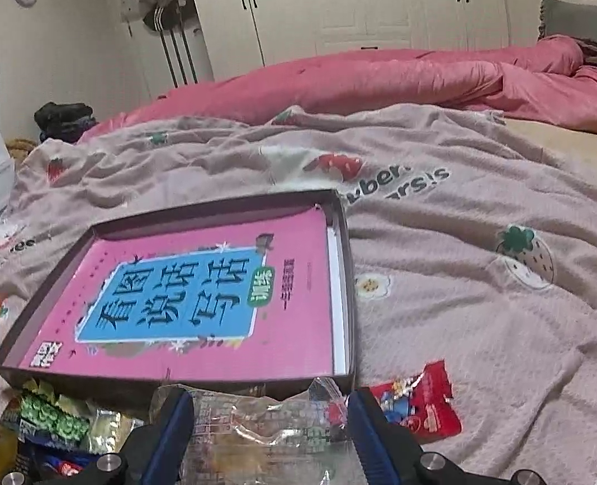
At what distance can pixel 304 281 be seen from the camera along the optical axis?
0.27m

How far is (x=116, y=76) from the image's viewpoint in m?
2.62

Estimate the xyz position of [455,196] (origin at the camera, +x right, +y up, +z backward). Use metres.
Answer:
(0.155, 0.050, -0.315)

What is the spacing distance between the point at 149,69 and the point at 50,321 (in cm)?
340.0

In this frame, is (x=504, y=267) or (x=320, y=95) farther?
(x=320, y=95)

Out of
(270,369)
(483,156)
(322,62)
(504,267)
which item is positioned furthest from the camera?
(322,62)

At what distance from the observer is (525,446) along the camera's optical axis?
0.420 ft

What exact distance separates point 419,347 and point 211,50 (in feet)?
8.94

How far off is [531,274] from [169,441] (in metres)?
0.29

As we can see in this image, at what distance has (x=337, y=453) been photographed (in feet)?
0.38

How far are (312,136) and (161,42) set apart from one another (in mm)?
3140

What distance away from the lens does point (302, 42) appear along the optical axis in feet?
7.43

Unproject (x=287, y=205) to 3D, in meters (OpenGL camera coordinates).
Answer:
(-0.012, 0.039, -0.360)

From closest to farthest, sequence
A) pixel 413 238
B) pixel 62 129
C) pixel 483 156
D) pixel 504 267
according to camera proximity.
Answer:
pixel 504 267 < pixel 413 238 < pixel 483 156 < pixel 62 129

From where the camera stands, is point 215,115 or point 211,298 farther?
point 215,115

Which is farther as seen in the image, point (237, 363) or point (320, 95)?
point (320, 95)

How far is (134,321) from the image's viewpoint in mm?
259

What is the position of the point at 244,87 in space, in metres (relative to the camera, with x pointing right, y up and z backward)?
(-0.122, 0.384, -0.773)

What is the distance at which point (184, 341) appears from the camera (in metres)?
0.23

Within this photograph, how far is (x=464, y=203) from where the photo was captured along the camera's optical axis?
0.31m

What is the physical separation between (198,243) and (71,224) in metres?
0.26

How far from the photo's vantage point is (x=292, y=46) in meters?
2.28

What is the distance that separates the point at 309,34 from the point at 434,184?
241.3 centimetres
